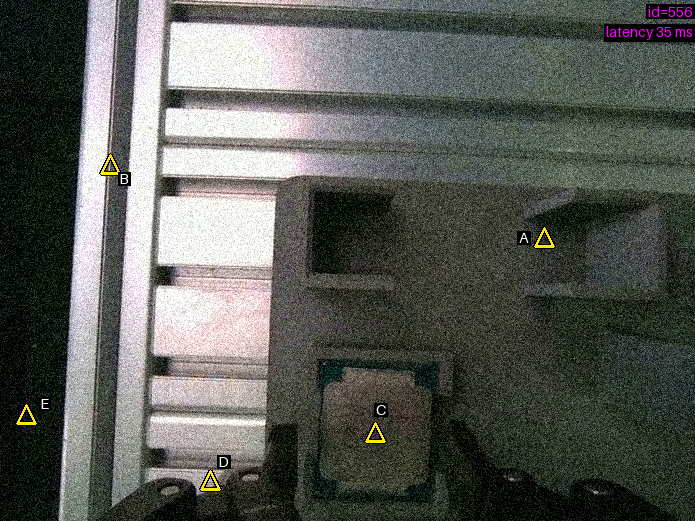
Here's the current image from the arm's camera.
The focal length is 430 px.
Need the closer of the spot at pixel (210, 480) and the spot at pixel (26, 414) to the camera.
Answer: the spot at pixel (210, 480)
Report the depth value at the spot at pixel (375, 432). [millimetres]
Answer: 167 mm
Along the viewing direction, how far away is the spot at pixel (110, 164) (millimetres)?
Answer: 191 mm
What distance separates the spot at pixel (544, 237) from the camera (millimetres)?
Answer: 186 mm
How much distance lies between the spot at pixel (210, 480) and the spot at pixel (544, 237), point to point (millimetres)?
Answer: 179 mm
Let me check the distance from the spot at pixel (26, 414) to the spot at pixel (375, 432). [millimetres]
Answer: 1171 mm
